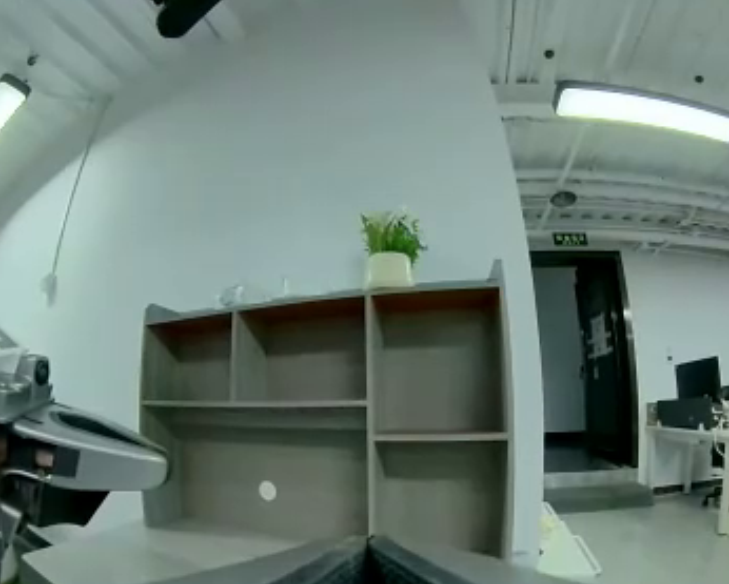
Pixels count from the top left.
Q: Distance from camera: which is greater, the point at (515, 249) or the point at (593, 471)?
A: The point at (593, 471).
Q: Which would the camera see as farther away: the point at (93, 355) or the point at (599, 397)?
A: The point at (599, 397).
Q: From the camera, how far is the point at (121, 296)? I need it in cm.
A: 98.5 centimeters.
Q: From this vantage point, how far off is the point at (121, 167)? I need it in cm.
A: 125.2 centimeters.
